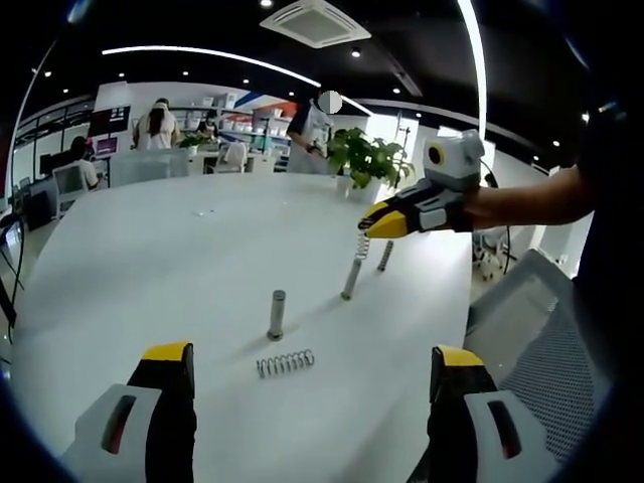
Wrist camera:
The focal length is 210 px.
Of point (457, 325) and the loose spring near (286, 361), the one farther from the camera is point (457, 325).
Point (180, 178) is farther from the camera than point (357, 410) by 0.70 m.
The range from the camera to point (338, 308) is 0.27 m.
From the camera's viewpoint, the closer of point (373, 174) and point (169, 306) is point (169, 306).
